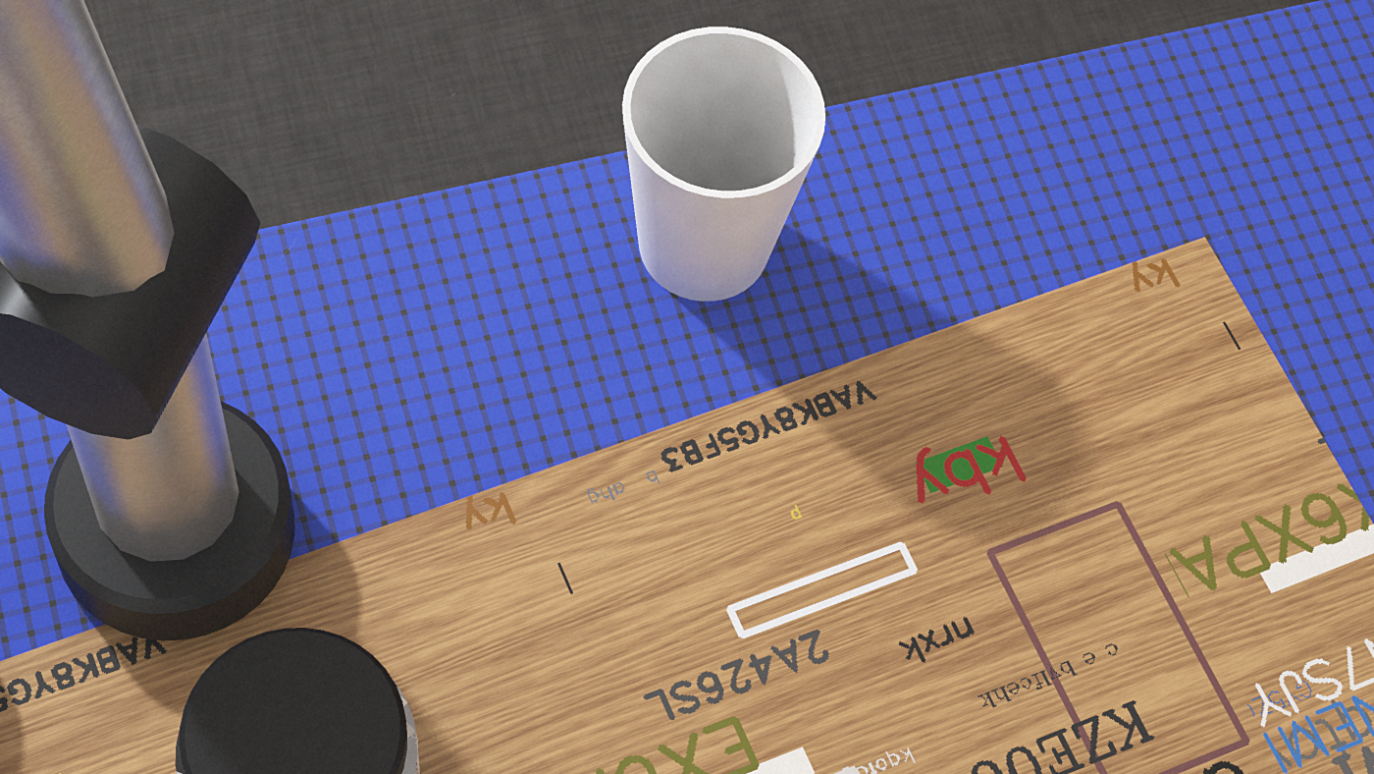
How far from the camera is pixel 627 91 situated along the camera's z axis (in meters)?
0.964

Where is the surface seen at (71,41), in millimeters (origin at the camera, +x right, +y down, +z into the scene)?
(-166, -93, 681)

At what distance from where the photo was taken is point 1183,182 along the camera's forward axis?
42.64 inches

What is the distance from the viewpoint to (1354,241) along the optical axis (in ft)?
3.529

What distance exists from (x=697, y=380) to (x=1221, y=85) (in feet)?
0.910

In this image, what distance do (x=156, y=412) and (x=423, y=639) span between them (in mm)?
213

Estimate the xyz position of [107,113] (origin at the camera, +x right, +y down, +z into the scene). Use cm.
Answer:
(-16.3, -7.7, 71.3)

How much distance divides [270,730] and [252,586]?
12.8 centimetres

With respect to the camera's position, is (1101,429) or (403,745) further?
(1101,429)

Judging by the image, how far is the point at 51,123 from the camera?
2.268 feet

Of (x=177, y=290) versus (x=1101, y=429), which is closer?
(x=177, y=290)

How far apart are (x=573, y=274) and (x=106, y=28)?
94.3 cm

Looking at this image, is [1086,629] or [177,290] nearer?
[177,290]

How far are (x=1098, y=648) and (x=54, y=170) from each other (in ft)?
1.519

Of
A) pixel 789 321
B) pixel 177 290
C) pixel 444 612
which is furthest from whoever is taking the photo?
pixel 789 321

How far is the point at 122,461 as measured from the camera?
856mm

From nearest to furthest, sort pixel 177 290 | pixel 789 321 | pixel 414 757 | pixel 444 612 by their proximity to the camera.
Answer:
pixel 177 290, pixel 414 757, pixel 444 612, pixel 789 321

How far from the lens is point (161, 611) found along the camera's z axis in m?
0.926

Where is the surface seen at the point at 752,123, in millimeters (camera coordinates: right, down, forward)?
(26, -106, 1018)

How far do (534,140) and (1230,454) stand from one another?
3.017 ft

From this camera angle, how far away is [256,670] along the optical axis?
2.727 ft

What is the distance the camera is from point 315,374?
1012mm

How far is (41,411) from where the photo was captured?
81.1 cm
